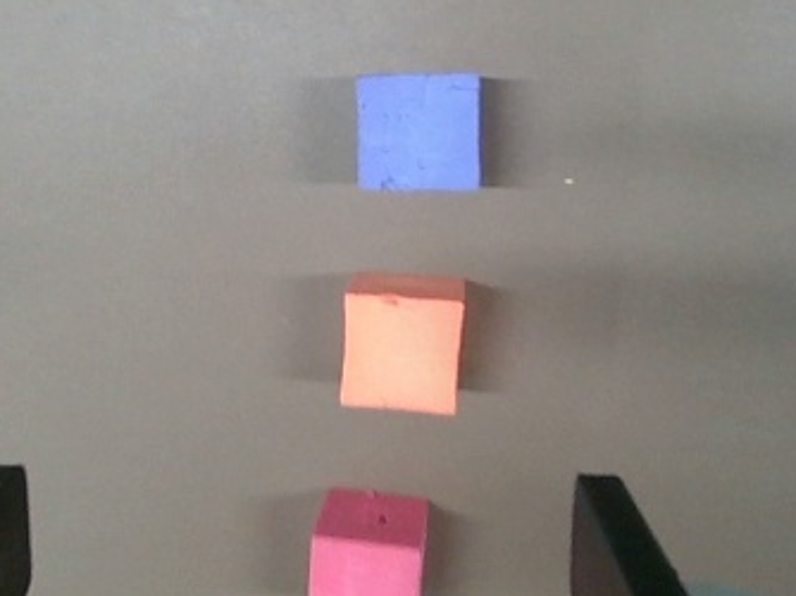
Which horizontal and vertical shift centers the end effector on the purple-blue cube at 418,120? Right: 3.9 centimeters, then up: 6.4 centimeters
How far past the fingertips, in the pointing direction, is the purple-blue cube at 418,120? 30.5 centimeters
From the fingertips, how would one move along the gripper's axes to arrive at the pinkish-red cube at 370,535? Right: 1.5 centimeters, then down: 16.3 centimeters, then forward: 32.7 centimeters
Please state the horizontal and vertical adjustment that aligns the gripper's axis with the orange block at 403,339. Right: 3.2 centimeters, then down: 5.0 centimeters
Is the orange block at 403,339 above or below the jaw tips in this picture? Above
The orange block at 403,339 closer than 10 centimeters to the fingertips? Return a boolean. False
